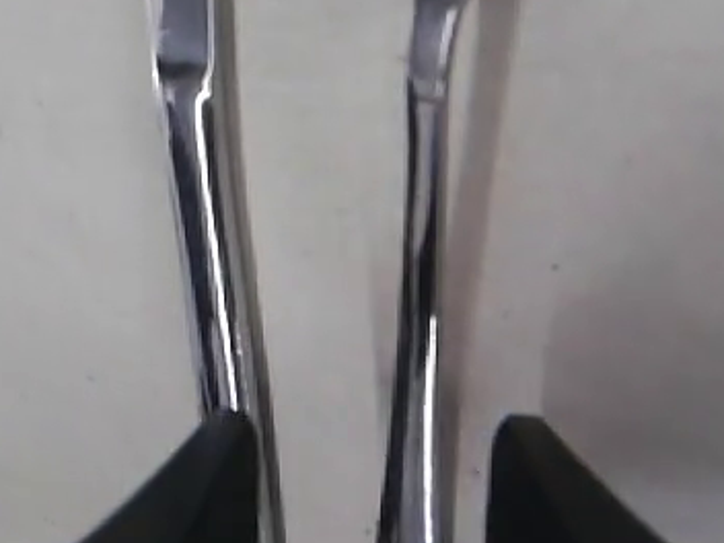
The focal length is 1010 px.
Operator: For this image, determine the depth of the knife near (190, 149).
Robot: approximately 0.152 meters
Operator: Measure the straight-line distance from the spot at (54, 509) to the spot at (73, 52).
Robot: approximately 0.107 meters
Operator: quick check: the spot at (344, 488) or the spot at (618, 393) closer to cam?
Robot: the spot at (618, 393)
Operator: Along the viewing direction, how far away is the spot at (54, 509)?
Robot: approximately 0.221 meters
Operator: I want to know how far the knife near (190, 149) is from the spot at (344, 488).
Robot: approximately 0.058 meters
